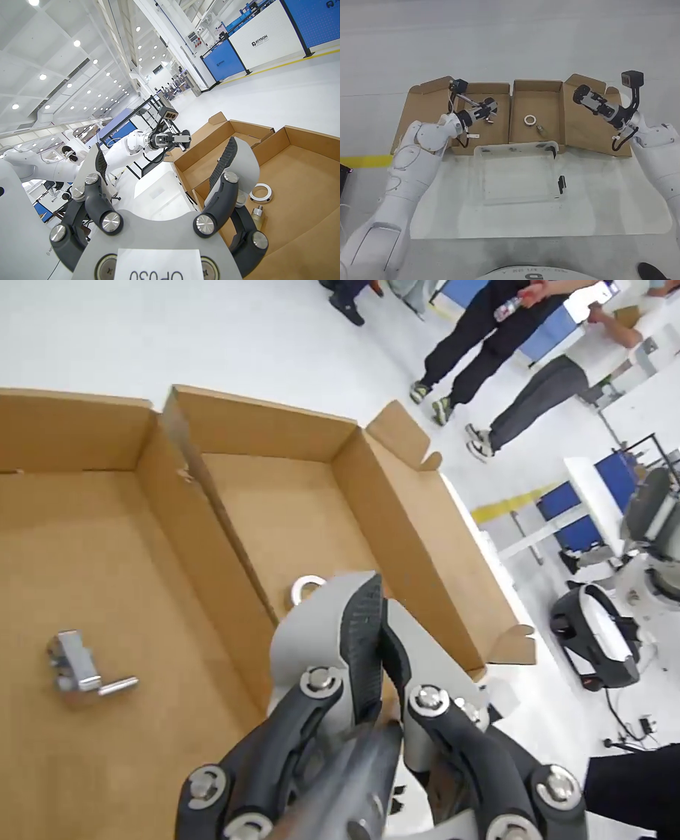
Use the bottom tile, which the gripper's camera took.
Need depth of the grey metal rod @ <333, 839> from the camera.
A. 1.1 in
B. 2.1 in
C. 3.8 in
B

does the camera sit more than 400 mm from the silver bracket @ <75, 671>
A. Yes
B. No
B

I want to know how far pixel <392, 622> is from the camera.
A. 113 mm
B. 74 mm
A

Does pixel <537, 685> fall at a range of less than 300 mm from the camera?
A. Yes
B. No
B

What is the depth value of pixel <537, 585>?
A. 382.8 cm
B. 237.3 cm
B

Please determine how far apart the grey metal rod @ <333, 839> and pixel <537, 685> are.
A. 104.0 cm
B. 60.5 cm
B

